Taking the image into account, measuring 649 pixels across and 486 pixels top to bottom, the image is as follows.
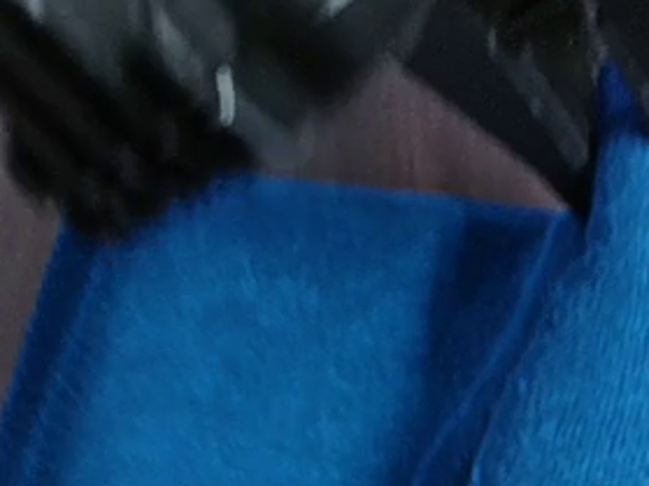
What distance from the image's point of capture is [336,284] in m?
0.175

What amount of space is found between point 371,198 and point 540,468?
0.099m

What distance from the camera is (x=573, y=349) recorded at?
105 mm

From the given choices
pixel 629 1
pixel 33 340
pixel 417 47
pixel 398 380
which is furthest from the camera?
pixel 33 340

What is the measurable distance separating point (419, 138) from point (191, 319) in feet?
0.248

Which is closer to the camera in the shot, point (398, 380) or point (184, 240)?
point (398, 380)

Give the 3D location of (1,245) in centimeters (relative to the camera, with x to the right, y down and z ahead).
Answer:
(-8.9, -0.1, 20.4)

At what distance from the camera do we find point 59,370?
17.6 centimetres

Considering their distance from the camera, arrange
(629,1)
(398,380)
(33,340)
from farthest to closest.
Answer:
1. (33,340)
2. (398,380)
3. (629,1)

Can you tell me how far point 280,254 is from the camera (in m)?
0.182

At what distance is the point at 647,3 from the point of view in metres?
0.101

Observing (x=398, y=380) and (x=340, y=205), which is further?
(x=340, y=205)

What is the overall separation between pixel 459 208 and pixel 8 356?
11.6 cm

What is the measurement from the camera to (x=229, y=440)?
6.26 inches

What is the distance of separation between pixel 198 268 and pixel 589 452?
0.364 ft

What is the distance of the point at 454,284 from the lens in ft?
0.554

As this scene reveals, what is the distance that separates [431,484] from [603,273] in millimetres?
57

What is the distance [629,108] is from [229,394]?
99 millimetres

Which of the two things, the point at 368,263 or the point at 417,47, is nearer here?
the point at 417,47

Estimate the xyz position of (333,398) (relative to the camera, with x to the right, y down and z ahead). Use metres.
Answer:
(0.002, 0.032, 0.160)

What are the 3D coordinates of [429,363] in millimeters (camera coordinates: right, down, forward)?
(22, 25, 160)

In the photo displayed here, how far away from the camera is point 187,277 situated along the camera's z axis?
183 millimetres

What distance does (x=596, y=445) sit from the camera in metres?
0.096
